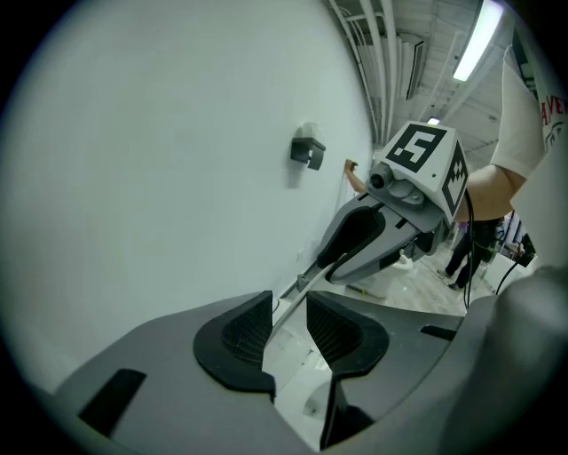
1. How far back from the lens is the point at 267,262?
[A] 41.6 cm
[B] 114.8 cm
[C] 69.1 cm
C
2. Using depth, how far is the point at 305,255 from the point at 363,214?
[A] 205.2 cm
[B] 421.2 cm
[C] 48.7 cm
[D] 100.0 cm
D
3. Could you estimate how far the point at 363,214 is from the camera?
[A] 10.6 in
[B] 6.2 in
B
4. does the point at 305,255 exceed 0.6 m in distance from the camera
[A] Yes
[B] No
A
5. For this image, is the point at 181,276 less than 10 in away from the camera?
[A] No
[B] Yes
A
